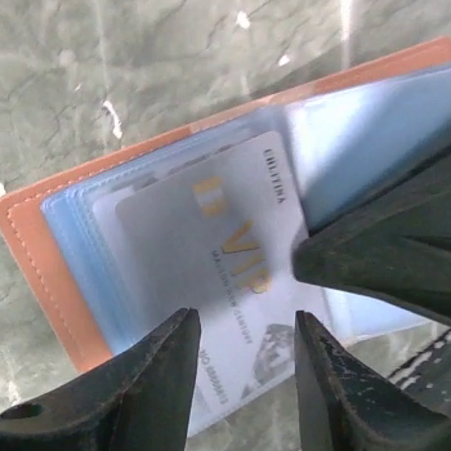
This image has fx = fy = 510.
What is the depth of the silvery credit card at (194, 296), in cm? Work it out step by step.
Physical size ≈ 5.3 cm
Opposite edges: (138, 319), (290, 258)
Size in the image = √((290 − 138)² + (319 − 258)²) = 164 px
Distance = focal length × physical size ÷ size in the image = 510 × 5.3 ÷ 164 = 16.5 cm
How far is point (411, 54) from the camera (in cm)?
18.0
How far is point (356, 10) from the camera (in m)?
0.165
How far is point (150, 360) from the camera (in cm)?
10.1
